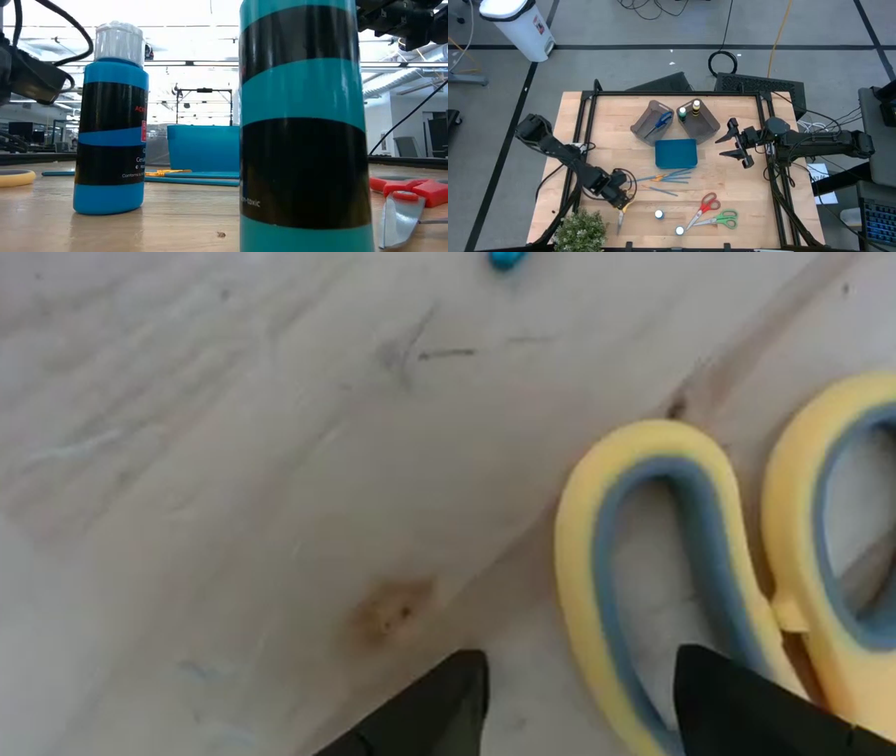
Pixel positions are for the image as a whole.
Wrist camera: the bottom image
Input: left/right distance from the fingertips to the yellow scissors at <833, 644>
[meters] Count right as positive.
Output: +0.044
